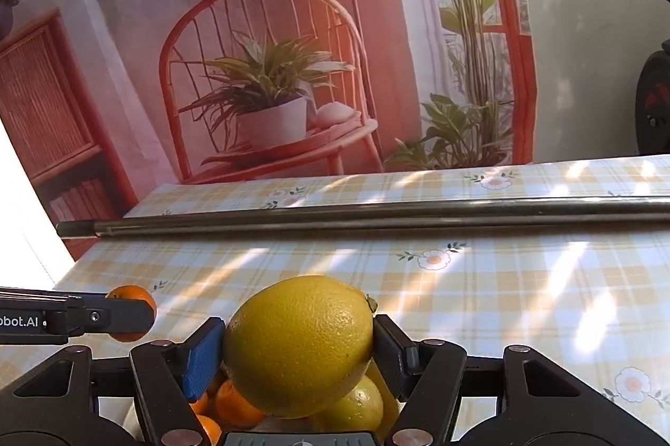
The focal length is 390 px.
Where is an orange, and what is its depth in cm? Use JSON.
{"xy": [230, 404], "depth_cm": 23.9}
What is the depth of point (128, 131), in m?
0.685
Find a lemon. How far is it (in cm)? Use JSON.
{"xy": [296, 345], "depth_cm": 11.3}
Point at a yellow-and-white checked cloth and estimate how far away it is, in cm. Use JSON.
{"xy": [632, 307], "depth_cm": 22.8}
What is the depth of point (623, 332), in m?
0.215
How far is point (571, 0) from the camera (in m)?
0.904
